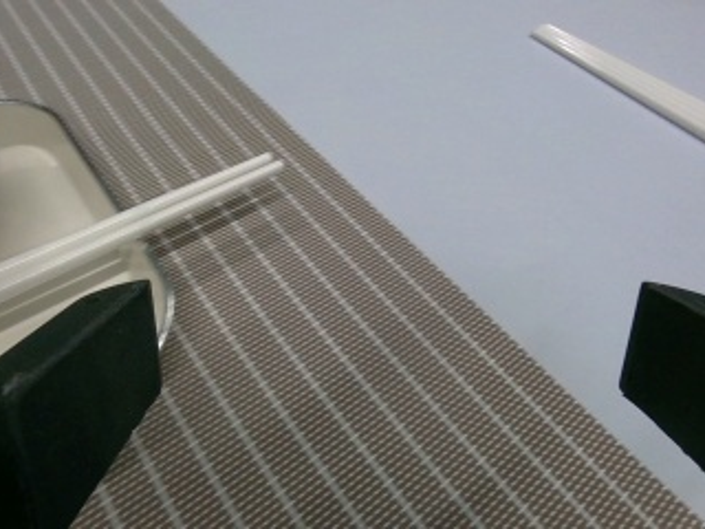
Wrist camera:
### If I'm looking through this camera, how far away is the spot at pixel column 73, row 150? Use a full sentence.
The estimated depth of the spot at pixel column 73, row 150 from the camera is 7.1 inches.

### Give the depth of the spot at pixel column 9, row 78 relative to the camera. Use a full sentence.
The camera is separated from the spot at pixel column 9, row 78 by 9.3 inches.

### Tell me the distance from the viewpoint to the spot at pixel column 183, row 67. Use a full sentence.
The depth of the spot at pixel column 183, row 67 is 9.8 inches.

